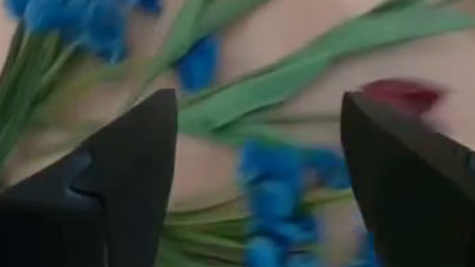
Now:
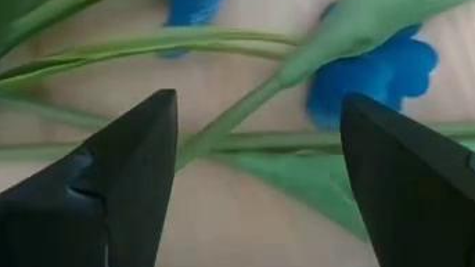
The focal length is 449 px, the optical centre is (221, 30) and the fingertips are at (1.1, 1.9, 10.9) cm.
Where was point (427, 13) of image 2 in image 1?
[208, 27]
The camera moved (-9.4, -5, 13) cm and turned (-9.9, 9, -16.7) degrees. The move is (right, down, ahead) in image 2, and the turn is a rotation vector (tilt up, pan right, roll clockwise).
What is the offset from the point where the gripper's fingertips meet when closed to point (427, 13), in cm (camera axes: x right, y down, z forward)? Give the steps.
Same point in image 1: (208, 27)
Lens distortion: small
With the camera's turn undone = (208, 27) rotated by (9.9, -9, 16.7) degrees = (150, -65)
Shift in x = 150 − 427 = -277 px
Pixels from centre = 150 − 221 = -71 px
Depth = (focal length × move right − pixels from centre × move ahead) ÷ shift = (449 × (-9.4) − (-71) × 13) ÷ (-277) = (-4220.6 − (-923)) ÷ (-277) = -3297.6 ÷ (-277) = 11.9 cm
Right of the camera = (x − centre x) × depth ÷ focal length = (427 − 221) × 11.9 ÷ 449 = 5.5 cm
Down from the camera = (y − centre y) × depth ÷ focal length = (13 − 30) × 11.9 ÷ 449 = -0.5 cm
Offset = (right, down, depth) − fingertips = (5.5, -0.5, 11.9) − (1.1, 1.9, 10.9) = (4.4, -2.4, 1.0) cm
Would closing now pinch that exact spot? no
